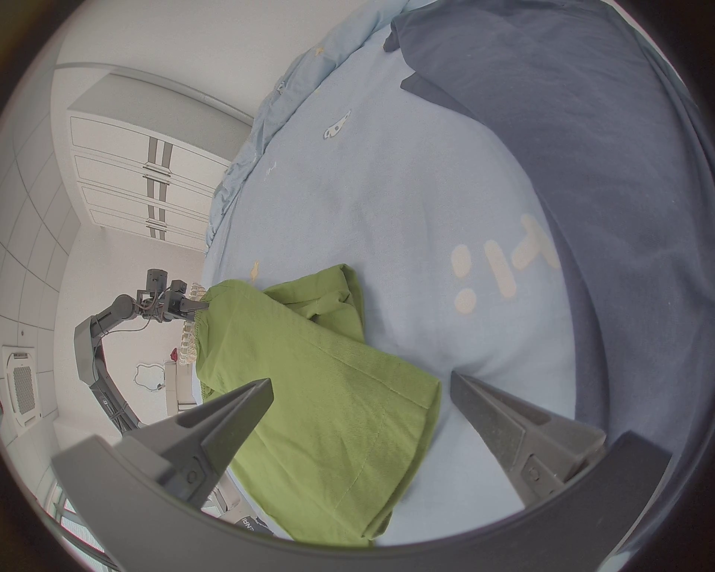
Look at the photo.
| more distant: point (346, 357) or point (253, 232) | point (253, 232) |
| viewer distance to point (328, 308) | 12.3 centimeters |
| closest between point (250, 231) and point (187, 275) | point (250, 231) |
